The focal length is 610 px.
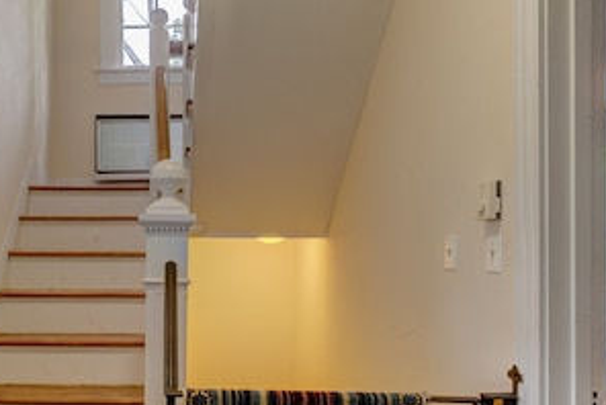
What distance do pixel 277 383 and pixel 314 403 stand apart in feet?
10.4

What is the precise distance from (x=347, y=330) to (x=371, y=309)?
457 millimetres

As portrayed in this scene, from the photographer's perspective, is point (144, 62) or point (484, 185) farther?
point (144, 62)

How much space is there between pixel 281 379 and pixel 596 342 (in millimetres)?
3213

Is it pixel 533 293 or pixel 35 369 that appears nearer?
pixel 533 293

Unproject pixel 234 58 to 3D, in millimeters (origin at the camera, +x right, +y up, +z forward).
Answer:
(-323, 637, 2829)

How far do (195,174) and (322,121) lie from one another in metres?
0.75

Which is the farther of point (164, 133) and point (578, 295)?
point (164, 133)

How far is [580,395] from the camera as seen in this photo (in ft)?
5.36

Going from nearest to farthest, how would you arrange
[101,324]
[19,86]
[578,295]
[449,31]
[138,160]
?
[578,295]
[449,31]
[101,324]
[19,86]
[138,160]

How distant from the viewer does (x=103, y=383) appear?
2.49m

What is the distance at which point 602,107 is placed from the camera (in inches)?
68.9

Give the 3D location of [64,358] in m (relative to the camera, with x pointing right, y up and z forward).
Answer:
(-1.03, -0.68, 2.47)

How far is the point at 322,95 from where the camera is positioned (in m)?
3.01

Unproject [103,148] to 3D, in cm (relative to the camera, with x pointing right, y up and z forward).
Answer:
(-162, 45, 485)

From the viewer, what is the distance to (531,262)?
66.1 inches

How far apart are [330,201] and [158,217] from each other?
5.43 feet

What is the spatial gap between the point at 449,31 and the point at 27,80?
2706mm

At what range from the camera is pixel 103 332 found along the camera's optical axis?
274 centimetres

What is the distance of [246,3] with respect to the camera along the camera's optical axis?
104 inches

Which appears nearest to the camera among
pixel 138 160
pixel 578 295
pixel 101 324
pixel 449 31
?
pixel 578 295

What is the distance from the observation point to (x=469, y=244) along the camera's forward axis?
2.01m

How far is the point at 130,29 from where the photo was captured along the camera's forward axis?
16.8 feet
